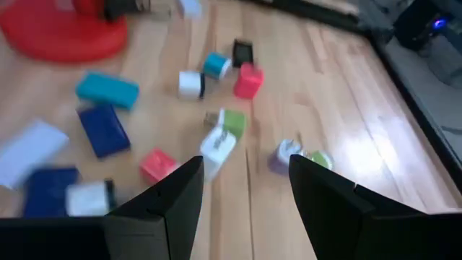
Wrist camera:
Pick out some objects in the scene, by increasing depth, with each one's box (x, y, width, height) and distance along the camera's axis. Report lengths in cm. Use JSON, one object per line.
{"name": "dark blue block", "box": [23, 168, 56, 50], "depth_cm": 20.0}
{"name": "white card", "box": [0, 120, 69, 69], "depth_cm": 22.4}
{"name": "pink block", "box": [140, 148, 39, 36], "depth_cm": 22.9}
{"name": "dark blue block", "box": [79, 105, 52, 53], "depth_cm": 24.4}
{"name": "teal block", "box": [76, 72, 63, 38], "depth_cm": 27.6}
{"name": "purple and white block", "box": [268, 139, 38, 36], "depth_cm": 27.8}
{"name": "red round base", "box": [0, 0, 127, 63], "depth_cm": 29.0}
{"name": "white and black block", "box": [178, 71, 28, 29], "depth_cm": 30.6}
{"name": "pink block", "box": [234, 63, 30, 36], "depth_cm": 32.8}
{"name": "blue cylinder", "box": [203, 52, 28, 27], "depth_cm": 34.3}
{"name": "black block", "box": [232, 39, 21, 29], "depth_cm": 40.3}

